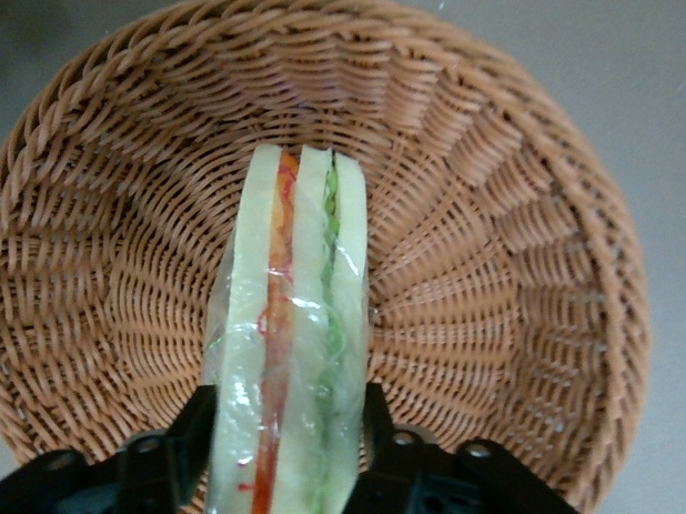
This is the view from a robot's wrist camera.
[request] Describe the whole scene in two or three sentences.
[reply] A round woven wicker basket sits on a plain grey surface, seen from above. A sandwich in clear plastic wrap, with white bread and red-orange and green fillings, is at the basket between the black fingers of a gripper.
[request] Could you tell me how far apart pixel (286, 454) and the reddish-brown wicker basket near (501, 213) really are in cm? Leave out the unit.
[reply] 13.4
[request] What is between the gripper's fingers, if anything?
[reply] A sandwich in clear wrap is between the gripper's fingers.
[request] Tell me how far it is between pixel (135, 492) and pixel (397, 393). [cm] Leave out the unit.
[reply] 15.4
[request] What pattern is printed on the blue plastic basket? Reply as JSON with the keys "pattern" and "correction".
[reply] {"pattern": null, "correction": "The basket is not blue plastic; it is brown woven wicker with no printed pattern."}
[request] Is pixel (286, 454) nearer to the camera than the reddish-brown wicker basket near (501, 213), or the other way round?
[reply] pixel (286, 454)
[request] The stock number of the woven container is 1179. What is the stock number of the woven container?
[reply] It is 1179.
